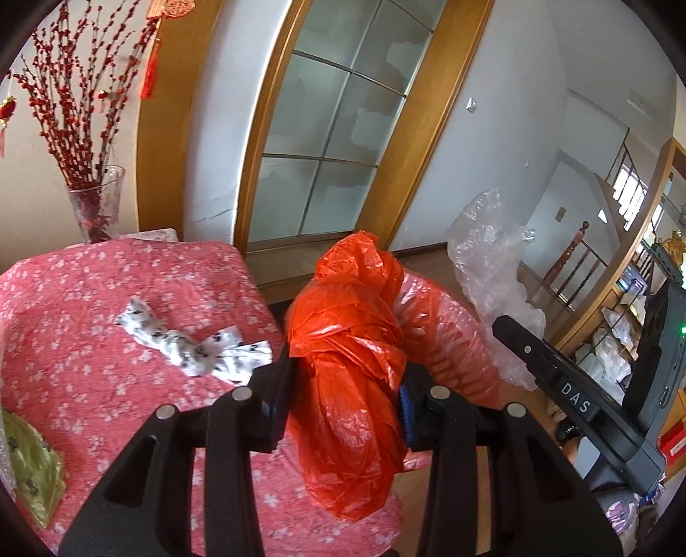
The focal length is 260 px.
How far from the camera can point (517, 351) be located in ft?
0.47

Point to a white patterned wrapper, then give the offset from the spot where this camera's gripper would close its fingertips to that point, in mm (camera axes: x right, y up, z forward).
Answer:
(193, 347), offset (-121, -21, 57)

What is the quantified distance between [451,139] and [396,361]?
5.385 ft

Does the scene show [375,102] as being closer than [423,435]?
No

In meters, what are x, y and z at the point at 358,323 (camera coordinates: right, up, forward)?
(0.007, -0.017, 0.101)

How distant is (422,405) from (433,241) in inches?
86.74

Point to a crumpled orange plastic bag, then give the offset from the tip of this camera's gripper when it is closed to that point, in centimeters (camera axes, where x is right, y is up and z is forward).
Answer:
(350,356), offset (0.3, 0.7, -3.8)

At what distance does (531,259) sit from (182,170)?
496.4cm

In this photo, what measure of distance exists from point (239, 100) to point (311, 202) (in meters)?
0.87

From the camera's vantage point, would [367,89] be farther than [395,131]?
No

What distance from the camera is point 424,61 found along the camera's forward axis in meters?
1.07

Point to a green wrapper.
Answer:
[30,471]

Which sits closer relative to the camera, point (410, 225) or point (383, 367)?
point (383, 367)

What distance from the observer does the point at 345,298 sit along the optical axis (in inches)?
4.25

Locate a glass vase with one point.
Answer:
(97,206)

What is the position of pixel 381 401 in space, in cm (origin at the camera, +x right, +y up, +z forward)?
(1.4, -4.1, 8.3)

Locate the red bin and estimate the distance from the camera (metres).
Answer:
(455, 339), 0.374 metres

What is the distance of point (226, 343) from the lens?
0.665ft

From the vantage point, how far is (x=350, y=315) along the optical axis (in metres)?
0.10

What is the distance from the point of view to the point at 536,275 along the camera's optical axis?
10.411 feet

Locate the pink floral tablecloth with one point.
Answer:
[86, 300]

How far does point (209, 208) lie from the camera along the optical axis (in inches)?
31.30

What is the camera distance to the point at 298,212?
1.45 m
